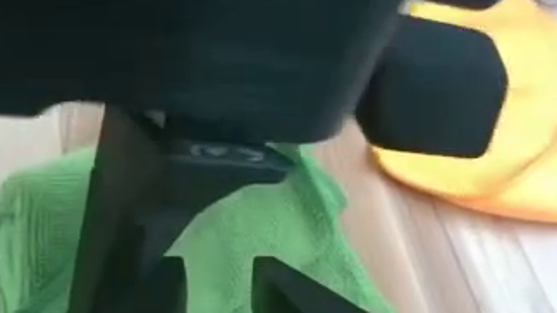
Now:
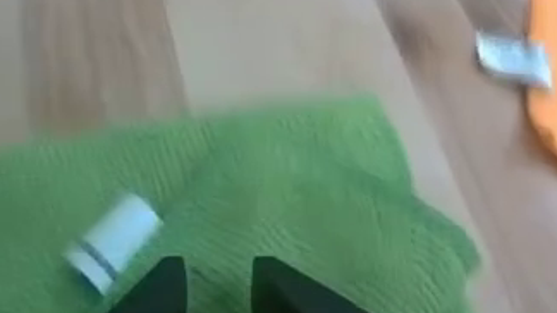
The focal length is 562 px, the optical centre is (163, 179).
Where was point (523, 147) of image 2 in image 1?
[364, 162]
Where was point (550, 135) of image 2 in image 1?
[383, 156]
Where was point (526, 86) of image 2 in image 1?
hidden
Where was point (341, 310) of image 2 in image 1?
on the gripper
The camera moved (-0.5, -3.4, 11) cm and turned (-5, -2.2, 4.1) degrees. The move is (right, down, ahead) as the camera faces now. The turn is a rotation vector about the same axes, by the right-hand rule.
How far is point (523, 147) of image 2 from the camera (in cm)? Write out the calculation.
In image 1: (364, 162)
Lens distortion: small
Corrected for the turn = (364, 162) rotated by (5, 2.2, -4.1) degrees = (387, 97)
Parallax in x = 387 - 523 = -136 px
Pixels from centre = 387 - 163 = 224 px
Depth = (focal length × move right - pixels from centre × move ahead) / parallax = (562 × (-0.5) - 224 × 11) / (-136) = (-281 - 2464) / (-136) = -2745 / (-136) = 20.2 cm
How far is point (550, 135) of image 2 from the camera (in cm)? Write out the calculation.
In image 1: (383, 156)
Lens distortion: small
Corrected for the turn = (383, 156) rotated by (5, 2.2, -4.1) degrees = (406, 89)
Parallax in x = 406 - 550 = -144 px
Pixels from centre = 406 - 163 = 243 px
Depth = (focal length × move right - pixels from centre × move ahead) / parallax = (562 × (-0.5) - 243 × 11) / (-144) = (-281 - 2673) / (-144) = -2954 / (-144) = 20.5 cm
